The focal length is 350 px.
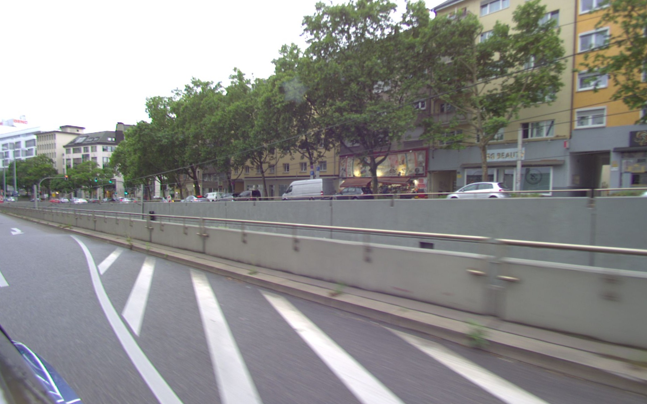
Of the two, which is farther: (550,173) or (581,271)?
(550,173)

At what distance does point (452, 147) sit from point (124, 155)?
74.5 metres

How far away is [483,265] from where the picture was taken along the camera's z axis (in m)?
11.9

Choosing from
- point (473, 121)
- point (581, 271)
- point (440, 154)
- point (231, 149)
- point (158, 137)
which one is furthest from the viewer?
point (158, 137)

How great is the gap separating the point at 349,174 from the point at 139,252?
1348 inches

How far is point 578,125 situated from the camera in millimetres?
26054

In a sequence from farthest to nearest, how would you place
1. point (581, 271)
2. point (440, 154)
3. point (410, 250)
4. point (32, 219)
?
point (440, 154), point (32, 219), point (410, 250), point (581, 271)

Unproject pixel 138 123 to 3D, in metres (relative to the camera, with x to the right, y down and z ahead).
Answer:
(-28.50, -11.67, 52.91)

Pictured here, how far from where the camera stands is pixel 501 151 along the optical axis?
29950 mm

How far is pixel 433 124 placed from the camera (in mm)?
28115

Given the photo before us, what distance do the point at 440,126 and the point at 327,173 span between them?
20.2 metres

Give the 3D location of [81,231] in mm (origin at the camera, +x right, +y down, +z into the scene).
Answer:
(-10571, 1261, 15006)

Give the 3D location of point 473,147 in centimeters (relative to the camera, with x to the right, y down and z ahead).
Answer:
(1373, -483, 3175)

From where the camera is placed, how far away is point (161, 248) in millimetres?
9349

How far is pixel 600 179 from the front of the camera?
35.9 metres

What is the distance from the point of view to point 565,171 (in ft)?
87.4

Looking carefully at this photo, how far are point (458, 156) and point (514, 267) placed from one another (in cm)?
2333

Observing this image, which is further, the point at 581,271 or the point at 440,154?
the point at 440,154

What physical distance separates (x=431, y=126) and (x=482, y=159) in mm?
4898

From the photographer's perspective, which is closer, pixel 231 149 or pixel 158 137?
pixel 231 149

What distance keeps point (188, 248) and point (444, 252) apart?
8896 millimetres

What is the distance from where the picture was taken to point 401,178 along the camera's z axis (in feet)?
121

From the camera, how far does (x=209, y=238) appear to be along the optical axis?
808cm
